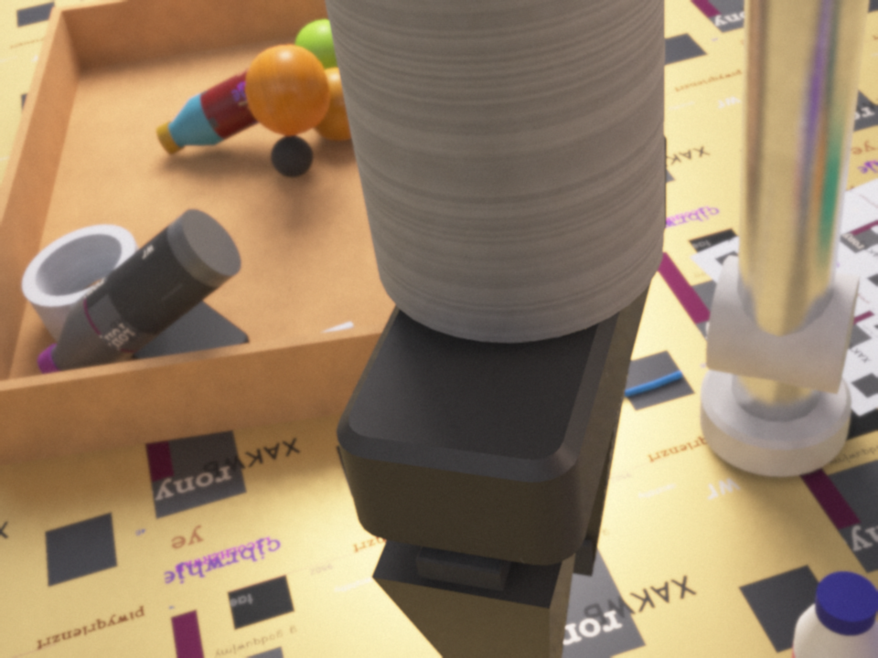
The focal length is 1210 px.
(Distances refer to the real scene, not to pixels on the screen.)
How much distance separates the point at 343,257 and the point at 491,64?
87.1 cm

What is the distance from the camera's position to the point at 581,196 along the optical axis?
0.664ft

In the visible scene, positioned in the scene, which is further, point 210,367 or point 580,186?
point 210,367

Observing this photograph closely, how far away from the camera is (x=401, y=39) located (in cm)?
18.5

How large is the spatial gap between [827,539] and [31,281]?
0.645 m

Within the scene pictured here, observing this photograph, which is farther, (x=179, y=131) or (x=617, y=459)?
(x=179, y=131)

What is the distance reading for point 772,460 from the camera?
0.809m

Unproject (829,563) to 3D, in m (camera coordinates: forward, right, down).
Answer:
(0.768, 0.247, 0.149)

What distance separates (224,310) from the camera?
101.5cm

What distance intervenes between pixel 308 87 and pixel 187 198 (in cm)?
17.3

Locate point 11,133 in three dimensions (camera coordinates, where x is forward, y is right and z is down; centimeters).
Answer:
(127.2, -44.8, -20.5)

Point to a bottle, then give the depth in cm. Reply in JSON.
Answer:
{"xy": [145, 294], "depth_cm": 87.6}

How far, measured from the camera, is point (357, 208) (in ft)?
3.607

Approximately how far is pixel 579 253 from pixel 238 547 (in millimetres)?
663

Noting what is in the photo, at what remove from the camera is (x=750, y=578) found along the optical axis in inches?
30.18

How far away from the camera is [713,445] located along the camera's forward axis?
0.838 m

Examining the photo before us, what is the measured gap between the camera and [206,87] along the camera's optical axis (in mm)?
1291

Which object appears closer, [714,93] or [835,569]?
[835,569]
